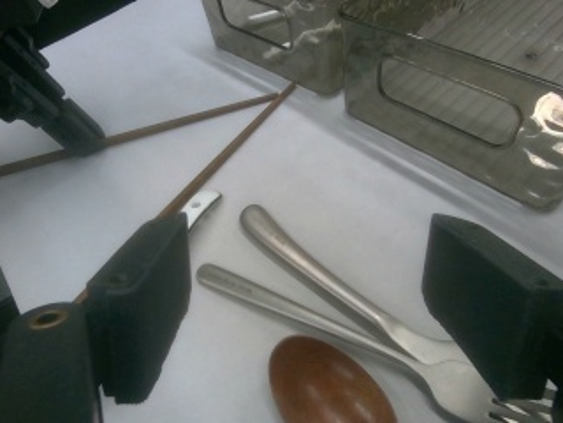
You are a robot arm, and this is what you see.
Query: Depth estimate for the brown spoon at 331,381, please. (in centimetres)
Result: 16.2 centimetres.
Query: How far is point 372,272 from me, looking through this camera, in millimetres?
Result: 211 millimetres.
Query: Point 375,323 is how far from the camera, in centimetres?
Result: 19.1 centimetres.
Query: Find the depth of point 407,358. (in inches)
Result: 7.0 inches.
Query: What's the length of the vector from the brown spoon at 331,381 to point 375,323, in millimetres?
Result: 43 millimetres.
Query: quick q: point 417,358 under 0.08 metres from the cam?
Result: No.
